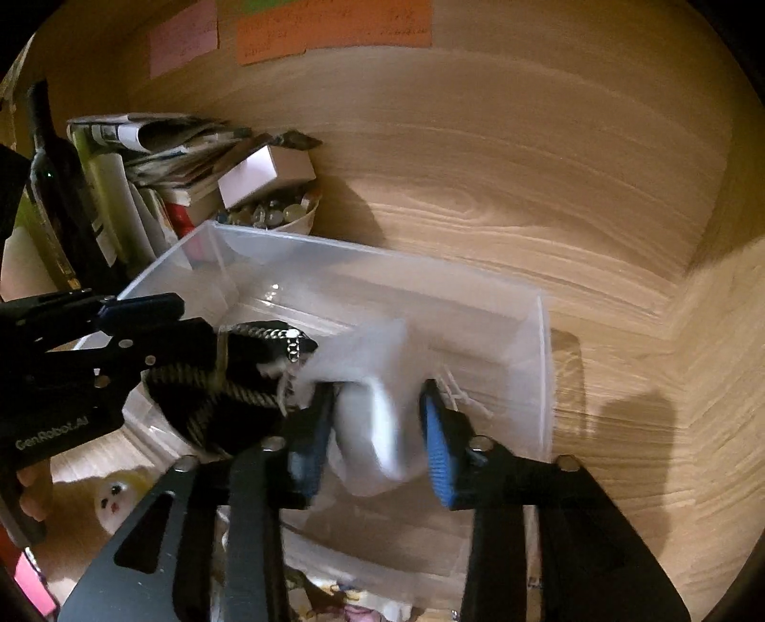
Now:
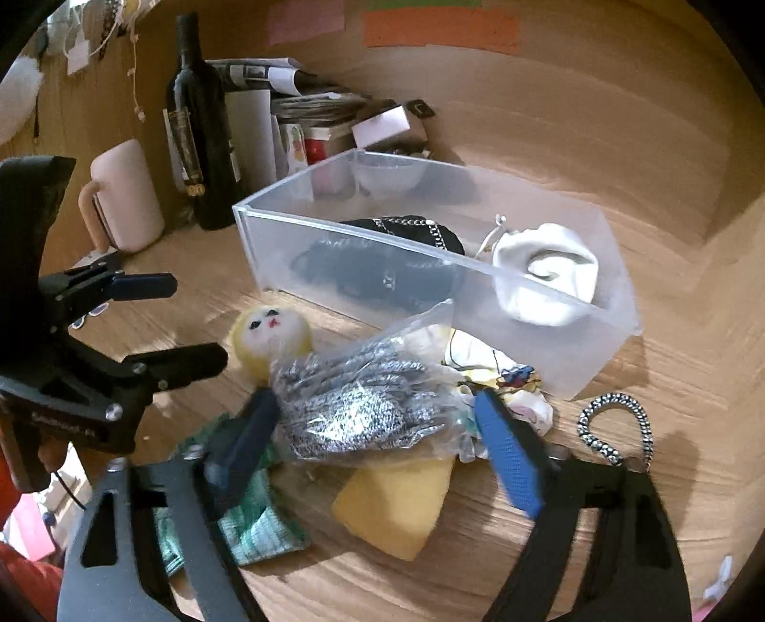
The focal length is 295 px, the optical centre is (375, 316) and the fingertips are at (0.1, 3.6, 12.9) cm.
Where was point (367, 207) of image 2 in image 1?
[249, 274]
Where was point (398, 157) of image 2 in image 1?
[252, 230]
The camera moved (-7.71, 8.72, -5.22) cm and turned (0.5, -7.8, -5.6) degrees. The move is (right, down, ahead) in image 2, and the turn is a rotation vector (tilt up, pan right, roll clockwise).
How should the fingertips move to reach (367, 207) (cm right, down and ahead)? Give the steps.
Same point in image 1: (249, 274)
Lens distortion: too large to triangulate
Depth ≈ 31.6 cm
Right of the camera ≈ -1.0 cm
Down from the camera ≈ -12.3 cm
From the fingertips = (right, down, depth) − fingertips = (-1.0, -12.3, 31.6) − (0.1, 3.6, 12.9) = (-1.1, -15.9, 18.7) cm
Between the fingers? no
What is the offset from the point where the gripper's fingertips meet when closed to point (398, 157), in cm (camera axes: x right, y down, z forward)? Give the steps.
Same point in image 1: (252, 230)
Lens distortion: too large to triangulate
Depth ≈ 25.6 cm
Right of the camera ≈ 2.2 cm
Down from the camera ≈ -15.5 cm
From the fingertips = (right, down, depth) − fingertips = (2.2, -15.5, 25.6) − (0.1, 3.6, 12.9) = (2.1, -19.1, 12.7) cm
Between the fingers? no
